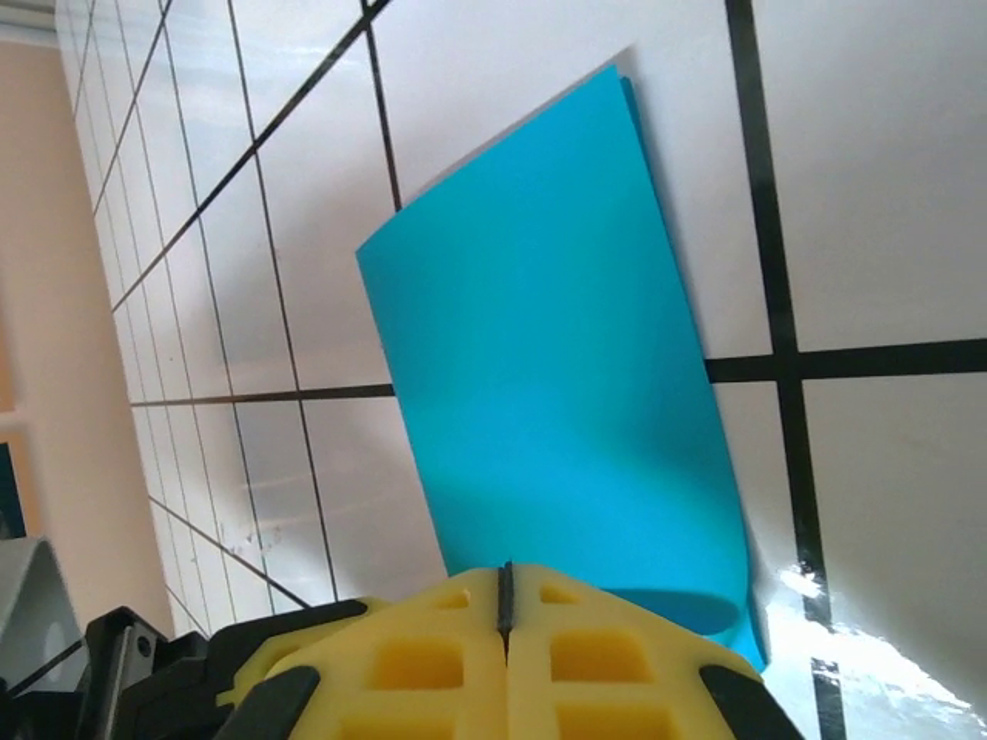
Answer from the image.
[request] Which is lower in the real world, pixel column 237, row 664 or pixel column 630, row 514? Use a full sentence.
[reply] The one that's lower is pixel column 630, row 514.
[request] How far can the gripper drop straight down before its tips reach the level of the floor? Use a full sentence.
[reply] The tool tip's height over the floor is 1.4 inches.
